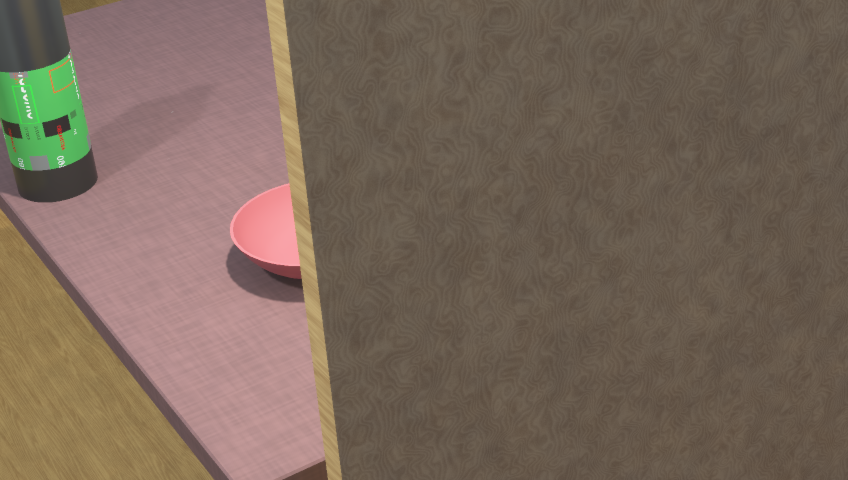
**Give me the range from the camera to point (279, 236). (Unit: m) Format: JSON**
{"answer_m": 1.36}

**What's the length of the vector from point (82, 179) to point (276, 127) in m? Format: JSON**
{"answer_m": 0.24}

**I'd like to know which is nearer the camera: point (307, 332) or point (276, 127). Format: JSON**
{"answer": "point (307, 332)"}

